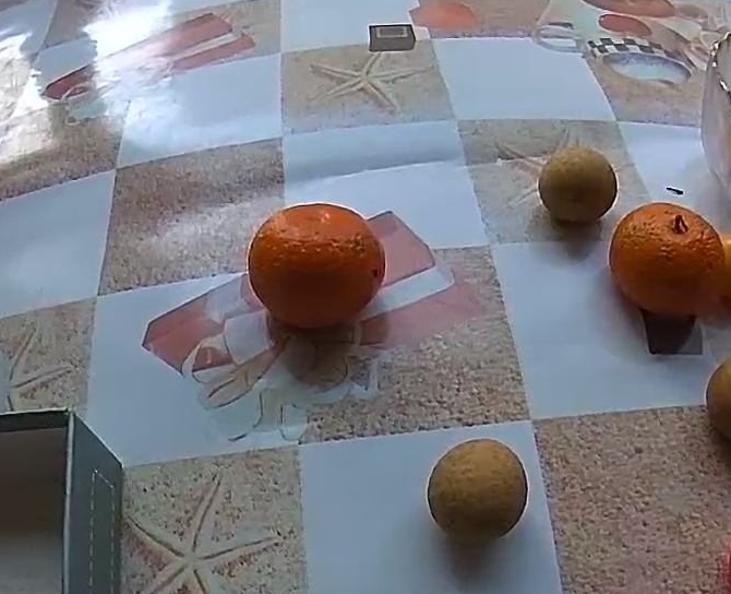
From where the camera stands, is point (464, 437) or point (206, 79) closer? Answer in JSON. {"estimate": "point (464, 437)"}
Of the two, point (345, 56) and point (481, 398), which one is farther back? Answer in JSON. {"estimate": "point (345, 56)"}
is point (519, 294) further away than 5in from cam
Answer in JSON. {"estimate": true}
What is the true 3D distance from point (153, 122) to point (464, 437) in inches? Answer in JSON. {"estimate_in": 7.3}
Camera-to-point (71, 170) range in inches? Answer in JSON. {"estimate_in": 10.2}
Please tell me the depth of point (153, 122) as seen from the camera. Give it in inches. Answer in JSON. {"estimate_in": 10.7}
